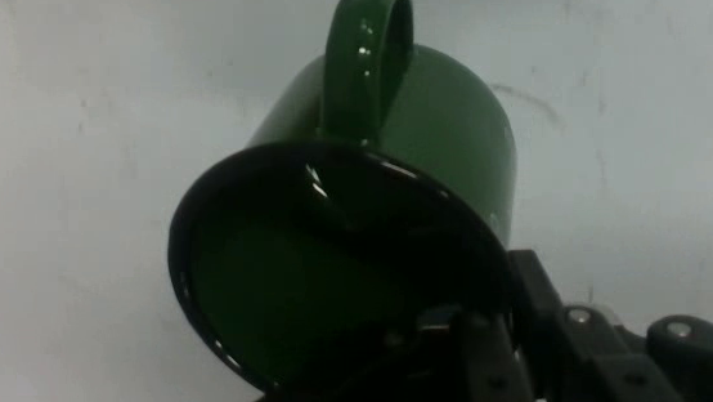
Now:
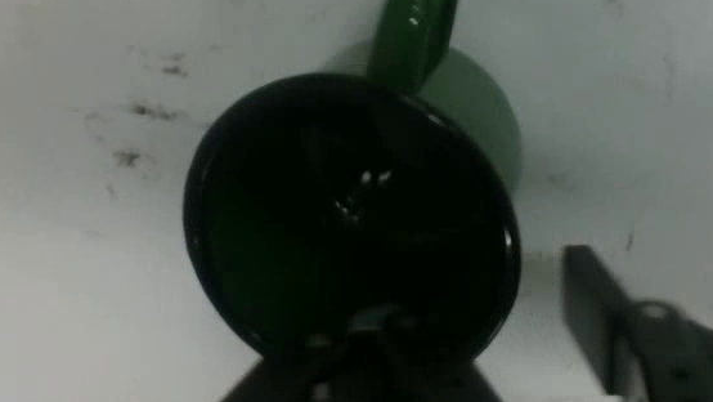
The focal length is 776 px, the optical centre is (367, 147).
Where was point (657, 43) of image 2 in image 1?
[590, 148]
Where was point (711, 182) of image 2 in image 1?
[642, 248]
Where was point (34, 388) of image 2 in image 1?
out of view
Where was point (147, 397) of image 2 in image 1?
out of view
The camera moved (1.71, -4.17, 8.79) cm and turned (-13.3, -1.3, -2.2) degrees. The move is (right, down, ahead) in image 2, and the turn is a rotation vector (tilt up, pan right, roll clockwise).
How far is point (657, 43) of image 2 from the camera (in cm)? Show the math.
In image 1: (590, 148)
Lens distortion: small
Corrected for the turn = (590, 148) rotated by (13.3, 1.3, 2.2) degrees = (619, -27)
Shift in y = -27 - 43 = -70 px
Pixels from centre = -27 - 147 = -174 px
Depth = (focal length * move down - pixels from centre * move ahead) / shift = (776 * (-4.17) - (-174) * 8.79) / (-70) = (-3235.92 - (-1529.46)) / (-70) = -1706.46 / (-70) = 24.4 cm
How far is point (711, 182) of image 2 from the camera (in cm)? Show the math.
In image 1: (642, 248)
Lens distortion: small
Corrected for the turn = (642, 248) rotated by (13.3, 1.3, 2.2) degrees = (660, 78)
Shift in y = 78 - 182 = -104 px
Pixels from centre = 78 - 147 = -69 px
Depth = (focal length * move down - pixels from centre * move ahead) / shift = (776 * (-4.17) - (-69) * 8.79) / (-104) = (-3235.92 - (-606.51)) / (-104) = -2629.41 / (-104) = 25.3 cm
